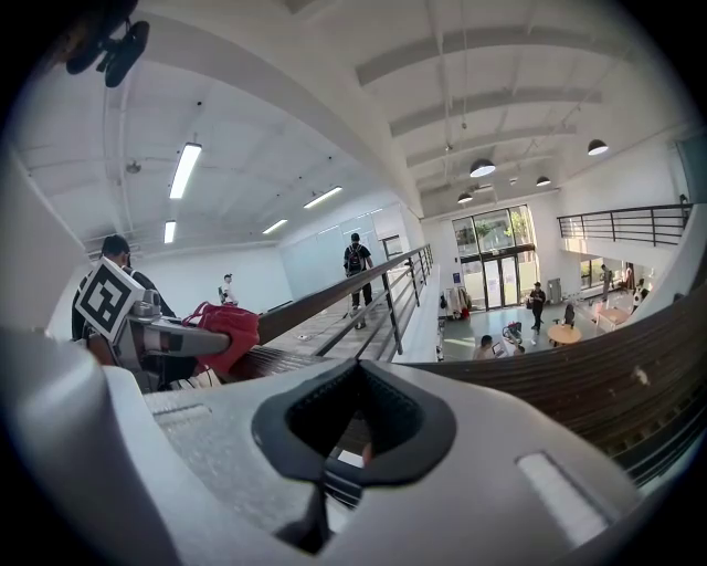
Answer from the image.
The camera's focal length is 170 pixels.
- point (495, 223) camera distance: 5.55m
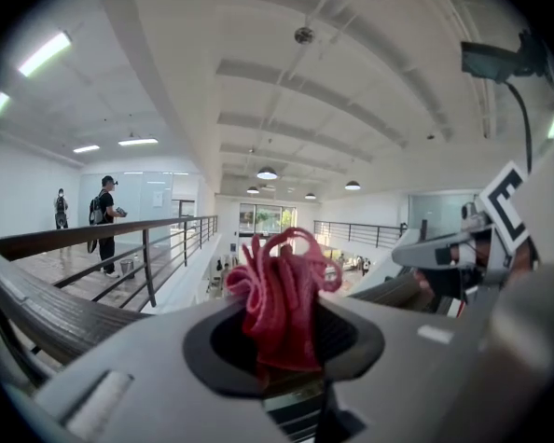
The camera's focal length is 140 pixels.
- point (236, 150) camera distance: 4.53m
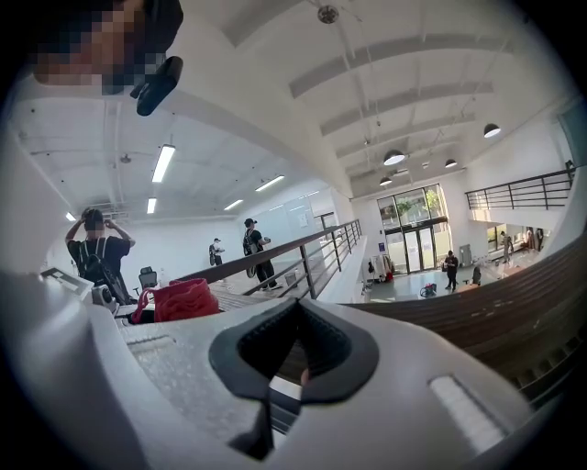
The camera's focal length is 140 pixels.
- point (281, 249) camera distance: 1.22m
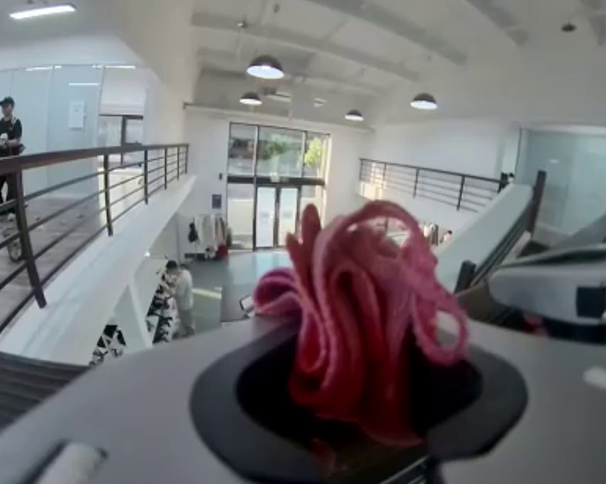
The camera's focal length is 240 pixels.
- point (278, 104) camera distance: 6.43m
